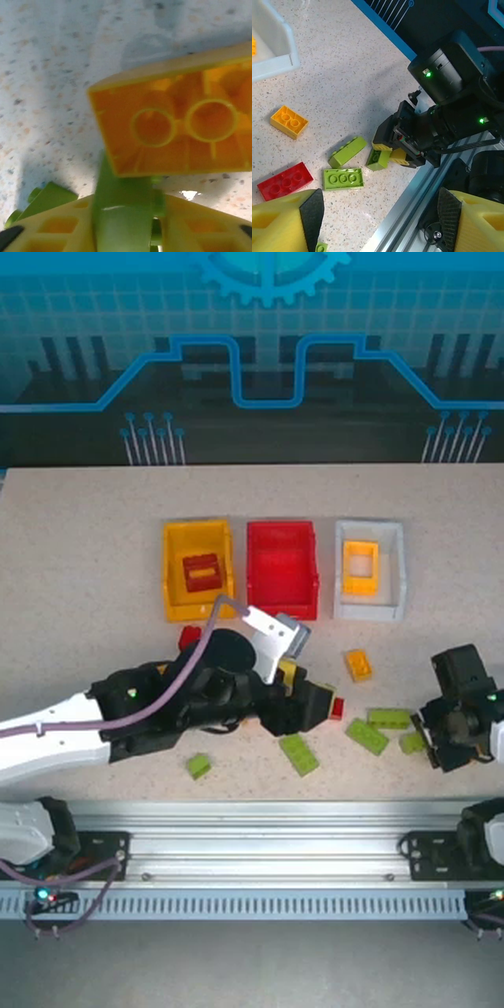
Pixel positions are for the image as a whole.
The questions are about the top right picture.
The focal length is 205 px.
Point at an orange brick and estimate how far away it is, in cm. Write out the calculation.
Location: (289, 122)
Edge pixels: (274, 113), (302, 131)
Apparent span = √((302 - 274)² + (131 - 113)²) = 33 px
Real span ≈ 5.0 cm
Distance from the camera = focal length × real span / apparent span = 205 × 5.0 / 33 = 31.1 cm
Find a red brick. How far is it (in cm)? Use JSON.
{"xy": [285, 181], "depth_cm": 27.5}
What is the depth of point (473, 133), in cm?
25.0
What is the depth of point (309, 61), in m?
0.423
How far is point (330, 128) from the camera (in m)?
0.369
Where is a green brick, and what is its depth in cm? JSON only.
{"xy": [378, 158], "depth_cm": 34.7}
